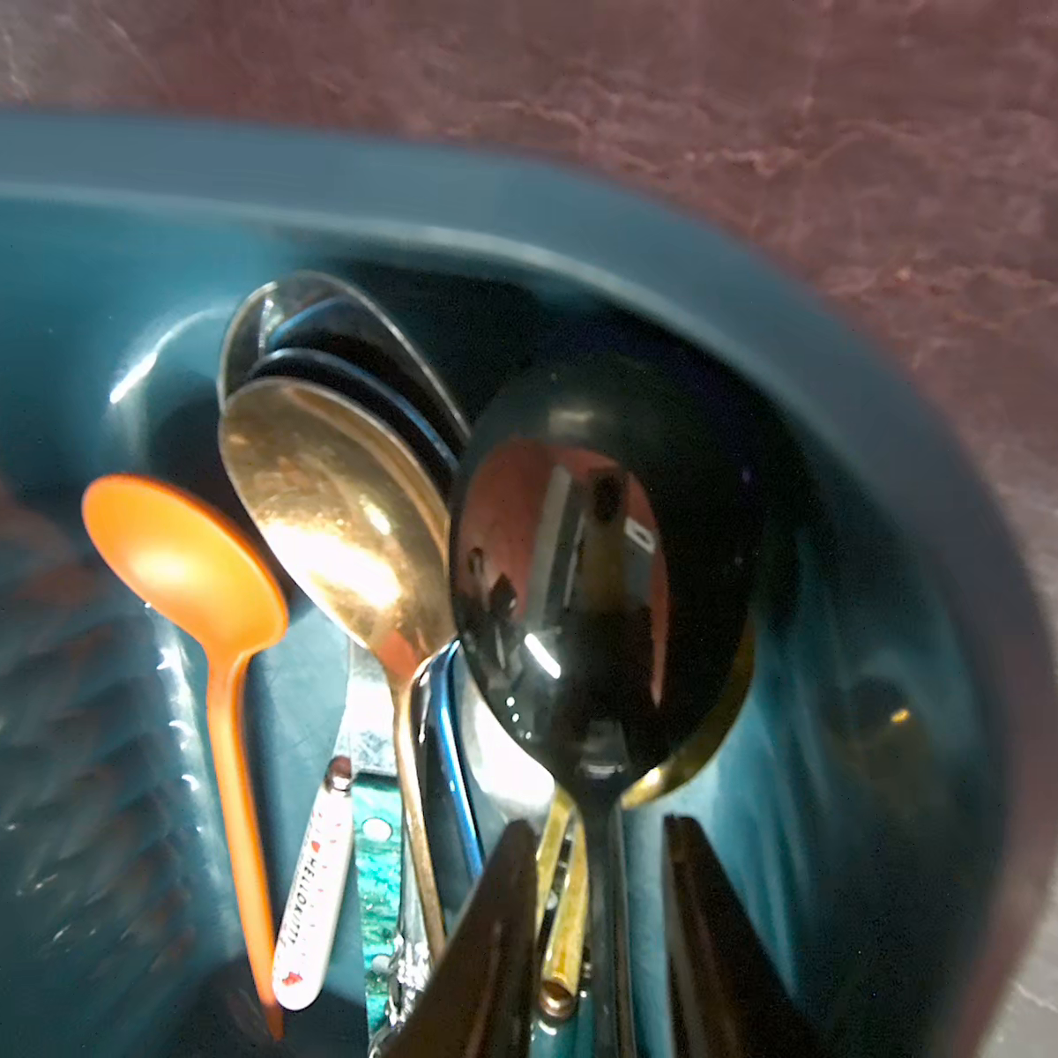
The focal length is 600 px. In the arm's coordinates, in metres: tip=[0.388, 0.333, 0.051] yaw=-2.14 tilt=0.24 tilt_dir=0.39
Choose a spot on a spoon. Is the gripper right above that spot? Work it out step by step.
Spoon: at (339, 497)
Going straight down, the gripper lands at: (631, 718)
Gap right in the image ≈ -0.039 m
Gap up in the image ≈ 0.053 m
Image right, in the arm's axes = (cos(yaw), sin(yaw)) = (cos(-2.14), sin(-2.14)) = (-0.539, -0.842)
Image up, in the arm's axes = (-sin(yaw), cos(yaw)) = (0.842, -0.539)
Move = gap right × image right + gap up × image up = -0.039 × (-0.539, -0.842) + 0.053 × (0.842, -0.539) = (0.066, 0.004) m
Target = tip + move = (0.388, 0.333) + (0.066, 0.004) = (0.454, 0.337) m
Distance to move = √(0.066² + 0.004²) = 0.066 m
Lined up (within 0.02 m)? 0.066 ≥ 0.02, so no
